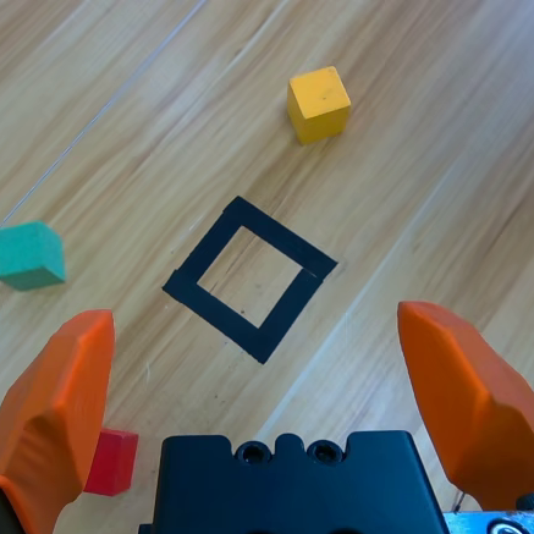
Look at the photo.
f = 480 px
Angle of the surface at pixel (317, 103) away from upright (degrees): 89
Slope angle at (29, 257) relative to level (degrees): 1
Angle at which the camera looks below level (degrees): 72
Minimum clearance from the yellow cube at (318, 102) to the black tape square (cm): 6.6
